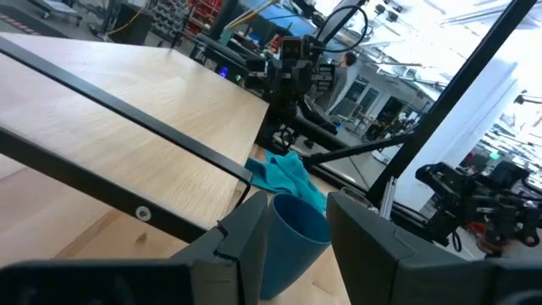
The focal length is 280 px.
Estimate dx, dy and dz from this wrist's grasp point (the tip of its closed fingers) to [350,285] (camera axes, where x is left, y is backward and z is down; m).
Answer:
(-0.013, 0.027, 0.020)

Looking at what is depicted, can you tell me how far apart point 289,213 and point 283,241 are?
2.52 inches

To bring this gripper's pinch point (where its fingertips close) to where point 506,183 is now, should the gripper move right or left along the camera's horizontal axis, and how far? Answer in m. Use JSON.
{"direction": "right", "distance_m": 0.586}

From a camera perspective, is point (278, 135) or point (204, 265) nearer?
point (204, 265)

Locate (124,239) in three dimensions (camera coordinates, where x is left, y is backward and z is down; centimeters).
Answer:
(14.2, -26.0, 8.0)

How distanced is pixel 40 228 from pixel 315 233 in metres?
0.263

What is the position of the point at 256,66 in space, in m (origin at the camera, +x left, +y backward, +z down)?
(0.036, -0.576, -0.188)

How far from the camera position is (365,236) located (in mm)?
71

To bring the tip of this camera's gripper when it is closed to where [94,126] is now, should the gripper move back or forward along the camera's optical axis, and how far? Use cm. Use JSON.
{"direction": "forward", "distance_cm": 4.3}

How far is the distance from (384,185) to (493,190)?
28.7 centimetres

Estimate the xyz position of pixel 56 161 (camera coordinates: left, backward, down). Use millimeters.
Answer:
(99, -124, 3)

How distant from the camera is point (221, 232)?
2.77 inches

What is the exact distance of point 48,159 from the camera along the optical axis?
12.4 centimetres

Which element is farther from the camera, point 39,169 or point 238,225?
point 39,169

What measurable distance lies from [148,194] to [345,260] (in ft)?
0.316

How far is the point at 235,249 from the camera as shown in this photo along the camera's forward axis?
62mm

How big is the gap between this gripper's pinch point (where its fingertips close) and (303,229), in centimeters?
23.1

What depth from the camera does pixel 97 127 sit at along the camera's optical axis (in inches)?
6.04

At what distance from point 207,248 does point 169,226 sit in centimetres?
8.1

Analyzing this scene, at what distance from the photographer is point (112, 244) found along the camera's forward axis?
249 millimetres

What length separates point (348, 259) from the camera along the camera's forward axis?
83mm

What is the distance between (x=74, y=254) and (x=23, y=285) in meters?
0.243

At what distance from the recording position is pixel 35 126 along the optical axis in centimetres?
12.9

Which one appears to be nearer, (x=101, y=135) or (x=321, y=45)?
(x=101, y=135)

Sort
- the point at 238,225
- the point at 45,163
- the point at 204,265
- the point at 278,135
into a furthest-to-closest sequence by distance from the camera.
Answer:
1. the point at 278,135
2. the point at 45,163
3. the point at 238,225
4. the point at 204,265

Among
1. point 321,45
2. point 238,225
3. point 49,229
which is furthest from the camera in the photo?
point 321,45

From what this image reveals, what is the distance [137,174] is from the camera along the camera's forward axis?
0.139 meters
